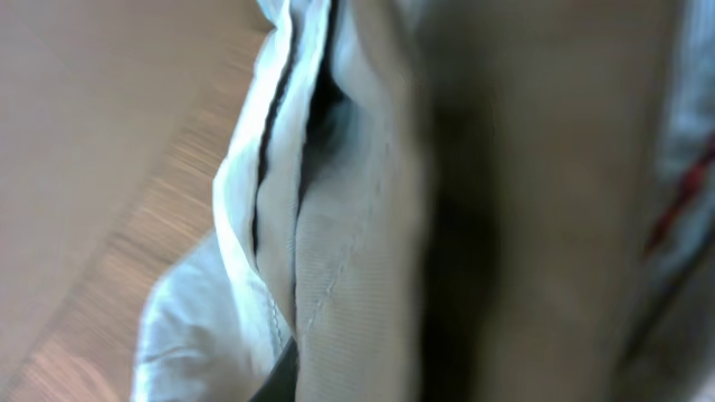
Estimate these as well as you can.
**Question:** Where along the depth axis is point 77,180, counting from the camera in millimetres? A rough figure will do.
**Answer:** 398

**Question:** How much distance separates the camera from point 75,259 in millimetres? A rough figure will do.
**Answer:** 366

**Question:** Do you think point 32,302 or point 139,64 is closer to the camera?
**Answer:** point 32,302

**Question:** checking depth order, point 111,24 or point 179,121 nearer the camera?
**Answer:** point 179,121

**Question:** How far from point 32,302 is point 75,259 in millimetres? A rough figure will do.
**Answer:** 56

**Question:** Compute the depth of point 88,280 in camera coordinates. Answer in millimetres. A rough figure will do.
**Answer:** 359

